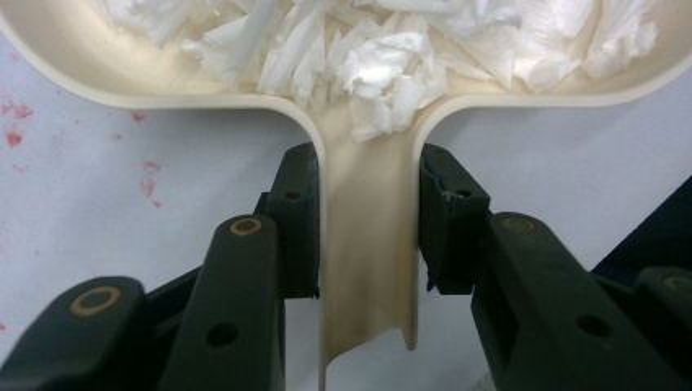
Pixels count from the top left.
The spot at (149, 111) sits 11 cm from the camera.
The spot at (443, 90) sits 9 cm from the camera.
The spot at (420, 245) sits 9 cm from the camera.
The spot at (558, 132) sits 11 cm from the camera.
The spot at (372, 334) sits 11 cm from the camera.
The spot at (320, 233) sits 9 cm from the camera.
